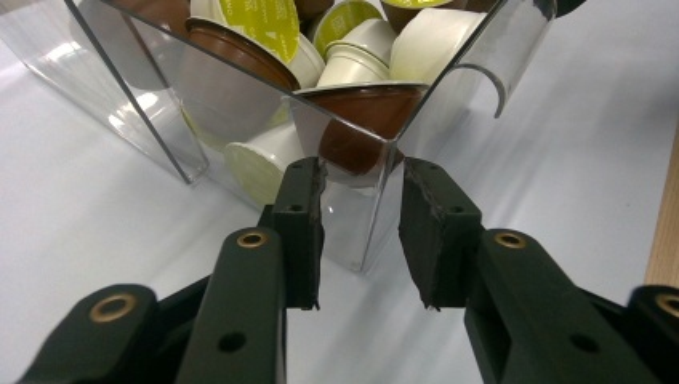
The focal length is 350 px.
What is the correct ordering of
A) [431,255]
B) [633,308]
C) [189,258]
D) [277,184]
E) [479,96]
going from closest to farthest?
[633,308] < [431,255] < [277,184] < [189,258] < [479,96]

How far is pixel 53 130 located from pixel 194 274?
155 mm

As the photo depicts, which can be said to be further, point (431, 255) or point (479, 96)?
point (479, 96)

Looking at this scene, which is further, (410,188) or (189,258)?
(189,258)

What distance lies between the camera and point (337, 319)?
157 mm

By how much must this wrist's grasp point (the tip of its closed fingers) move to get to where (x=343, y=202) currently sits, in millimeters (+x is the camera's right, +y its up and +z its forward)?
(-9, -1, 2)

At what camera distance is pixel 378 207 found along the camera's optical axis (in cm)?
10.3

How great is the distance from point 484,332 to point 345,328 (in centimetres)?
9.2

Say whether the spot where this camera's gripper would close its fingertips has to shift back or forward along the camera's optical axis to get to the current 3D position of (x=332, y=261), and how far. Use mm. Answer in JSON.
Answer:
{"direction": "forward", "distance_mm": 61}

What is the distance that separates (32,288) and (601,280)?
274 mm

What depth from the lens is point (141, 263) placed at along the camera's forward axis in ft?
0.570

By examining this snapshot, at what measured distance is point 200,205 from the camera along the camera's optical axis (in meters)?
0.192

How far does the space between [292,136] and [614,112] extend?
22.9 centimetres

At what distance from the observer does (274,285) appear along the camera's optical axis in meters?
0.060

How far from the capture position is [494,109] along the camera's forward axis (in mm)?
229

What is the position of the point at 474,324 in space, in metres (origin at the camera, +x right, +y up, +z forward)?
(0.029, -0.029, 0.075)

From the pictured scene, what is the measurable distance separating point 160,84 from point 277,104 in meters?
0.073

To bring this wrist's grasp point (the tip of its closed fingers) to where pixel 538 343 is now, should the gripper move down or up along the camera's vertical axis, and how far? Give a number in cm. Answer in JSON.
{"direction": "down", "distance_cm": 2.0}

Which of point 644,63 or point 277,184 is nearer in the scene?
point 277,184

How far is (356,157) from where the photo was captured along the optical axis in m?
0.091

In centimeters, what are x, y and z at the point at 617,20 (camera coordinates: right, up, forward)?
(22.7, 14.1, 28.3)

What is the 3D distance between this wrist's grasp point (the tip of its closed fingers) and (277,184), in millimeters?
42

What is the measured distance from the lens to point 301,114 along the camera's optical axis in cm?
9.2

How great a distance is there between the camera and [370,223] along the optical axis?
0.369 ft

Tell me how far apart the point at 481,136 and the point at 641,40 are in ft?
0.566

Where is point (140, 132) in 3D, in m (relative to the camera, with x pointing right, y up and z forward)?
(-0.120, 0.036, 0.208)

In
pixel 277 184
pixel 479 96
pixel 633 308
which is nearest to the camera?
pixel 633 308
